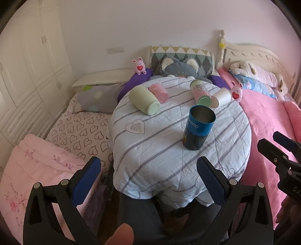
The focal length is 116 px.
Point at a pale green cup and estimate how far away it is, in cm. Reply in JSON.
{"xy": [144, 101], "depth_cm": 38.1}
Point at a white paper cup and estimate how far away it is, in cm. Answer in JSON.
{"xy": [222, 97], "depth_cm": 38.7}
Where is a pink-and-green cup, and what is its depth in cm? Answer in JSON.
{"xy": [200, 93], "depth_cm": 39.2}
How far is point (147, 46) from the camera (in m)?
1.181
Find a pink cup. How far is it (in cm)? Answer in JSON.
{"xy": [159, 92], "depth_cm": 42.4}
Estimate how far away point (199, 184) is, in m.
0.248
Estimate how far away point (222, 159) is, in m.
0.264
